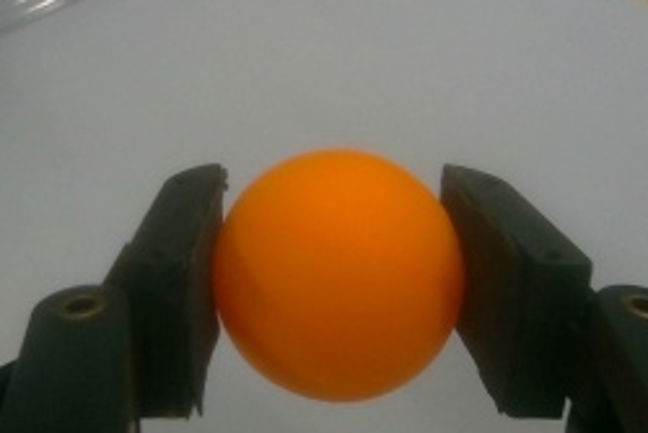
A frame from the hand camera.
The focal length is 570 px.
### I'm curious how wide the orange ball is.
Close to 3.6 cm.

### What's the camera depth reading for the orange ball?
The camera is 7.5 cm from the orange ball.

